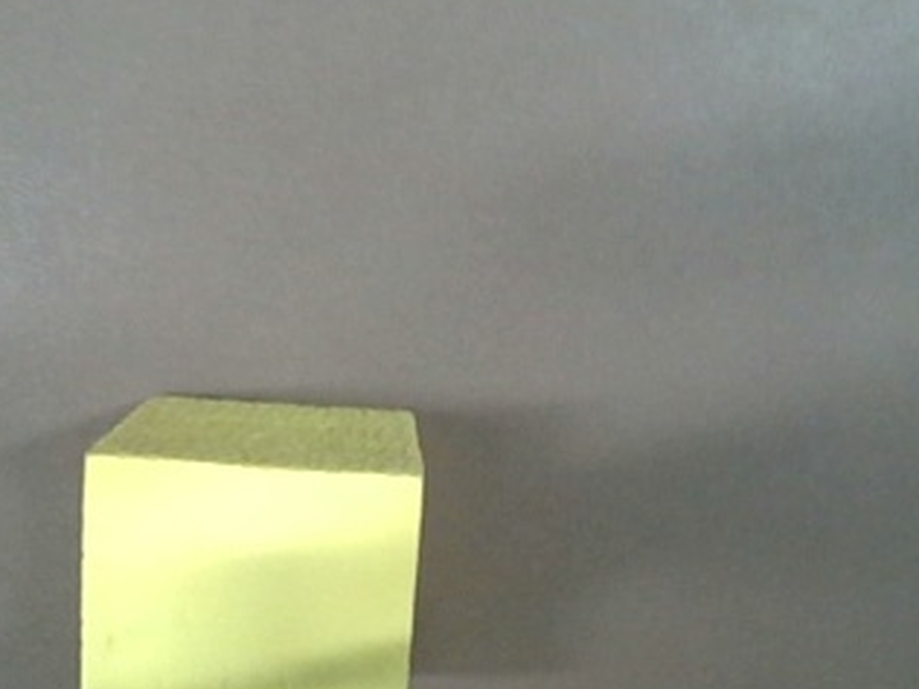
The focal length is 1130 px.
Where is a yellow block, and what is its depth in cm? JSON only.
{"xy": [257, 597], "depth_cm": 19.9}
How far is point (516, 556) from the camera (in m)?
0.256
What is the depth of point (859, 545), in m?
0.251
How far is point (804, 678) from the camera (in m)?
0.255
